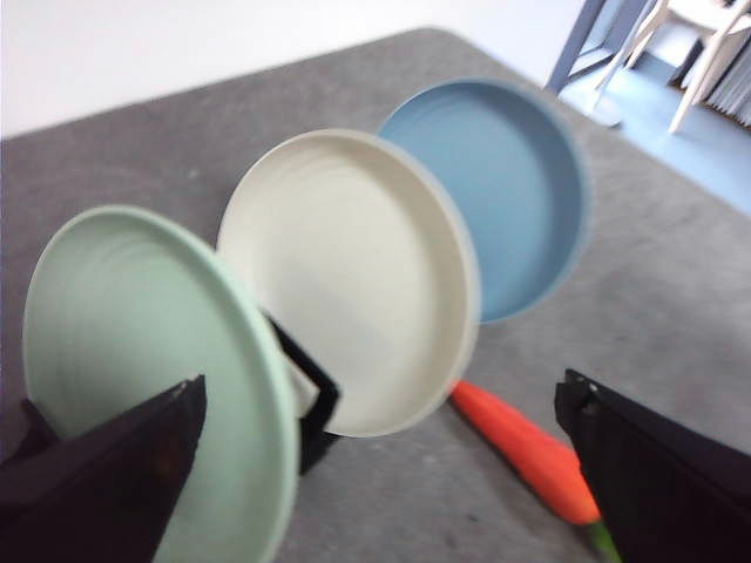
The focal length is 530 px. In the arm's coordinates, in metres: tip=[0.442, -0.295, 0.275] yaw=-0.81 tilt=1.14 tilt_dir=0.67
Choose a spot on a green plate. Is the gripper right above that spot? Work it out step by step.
Green plate: at (136, 311)
Where the gripper would land: below the picture
Gap right in the picture ≈ -0.107 m
Gap up in the picture ≈ 0.109 m
Picture right, in the arm's axes = (cos(yaw), sin(yaw)) = (cos(-0.81), sin(-0.81)) = (0.689, -0.724)
Picture up, in the arm's axes = (-sin(yaw), cos(yaw)) = (0.724, 0.689)
Move = gap right × picture right + gap up × picture up = -0.107 × (0.689, -0.724) + 0.109 × (0.724, 0.689) = (0.005, 0.153) m
Target = tip + move = (0.442, -0.295) + (0.005, 0.153) = (0.447, -0.142) m
Length of the move = √(0.005² + 0.153²) = 0.153 m
Lined up (within 0.02 m)? 0.153 ≥ 0.02, so no
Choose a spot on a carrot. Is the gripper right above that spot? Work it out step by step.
Carrot: at (546, 462)
Where the gripper would land: below the picture
Gap right in the picture ≈ 0.162 m
Gap up in the picture ≈ 0.102 m
Picture right, in the arm's axes = (cos(yaw), sin(yaw)) = (cos(-0.81), sin(-0.81)) = (0.689, -0.724)
Picture up, in the arm's axes = (-sin(yaw), cos(yaw)) = (0.724, 0.689)
Move = gap right × picture right + gap up × picture up = 0.162 × (0.689, -0.724) + 0.102 × (0.724, 0.689) = (0.185, -0.047) m
Target = tip + move = (0.442, -0.295) + (0.185, -0.047) = (0.627, -0.342) m
Length of the move = √(0.185² + (-0.047)²) = 0.191 m
Lined up (within 0.02 m)? 0.191 ≥ 0.02, so no
